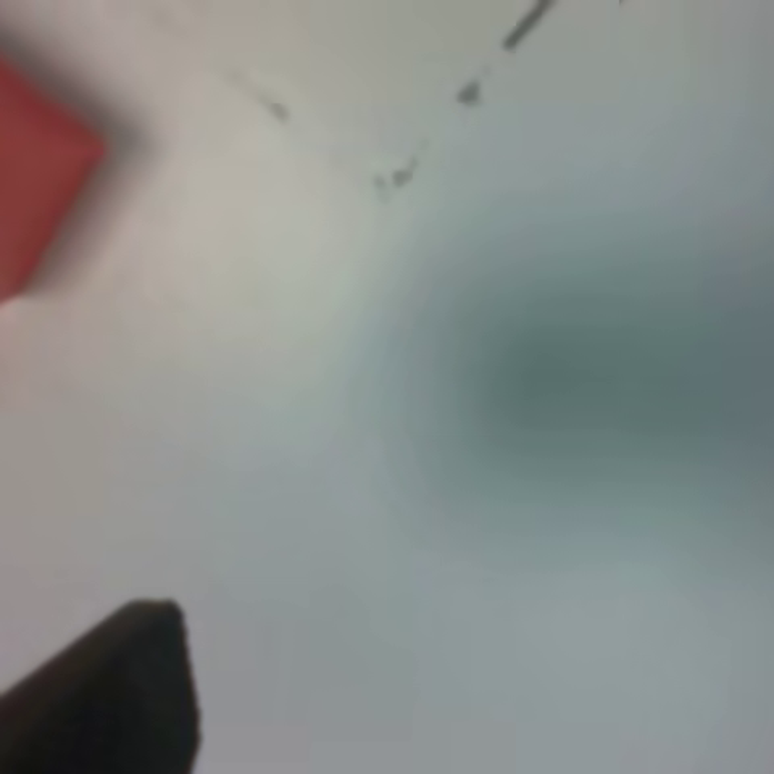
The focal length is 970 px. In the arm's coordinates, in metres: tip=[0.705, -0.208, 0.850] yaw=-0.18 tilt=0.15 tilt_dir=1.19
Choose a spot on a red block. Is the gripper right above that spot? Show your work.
Red block: at (42, 153)
Going straight down, the gripper lands at: (516, 404)
Offset right in the picture ≈ -0.094 m
Offset up in the picture ≈ 0.057 m
Picture right, in the arm's axes = (cos(yaw), sin(yaw)) = (cos(-0.18), sin(-0.18)) = (0.984, -0.179)
Picture up, in the arm's axes = (-sin(yaw), cos(yaw)) = (0.179, 0.984)
Move = offset right * picture right + offset up * picture up = -0.094 * (0.984, -0.179) + 0.057 * (0.179, 0.984) = (-0.082, 0.073) m
Goal = tip + move = (0.705, -0.208) + (-0.082, 0.073) = (0.623, -0.135) m
Distance to move = sqrt((-0.082)^2 + 0.073^2) = 0.110 m
Lined up (within 0.02 m)? 0.110 >= 0.02, so no
